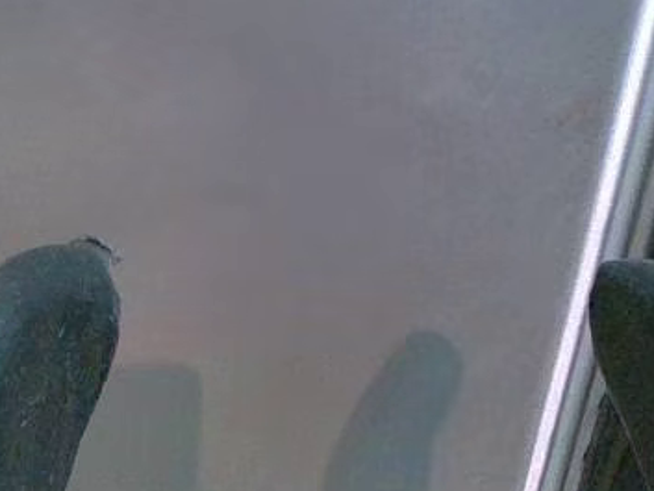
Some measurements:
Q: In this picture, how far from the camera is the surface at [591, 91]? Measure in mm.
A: 134mm
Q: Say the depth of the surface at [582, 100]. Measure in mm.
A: 135mm
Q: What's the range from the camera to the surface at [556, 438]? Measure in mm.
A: 164mm
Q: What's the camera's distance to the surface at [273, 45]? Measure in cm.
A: 14.5cm
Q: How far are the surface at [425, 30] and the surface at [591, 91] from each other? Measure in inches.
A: 1.2in
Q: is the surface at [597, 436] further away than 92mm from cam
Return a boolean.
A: true
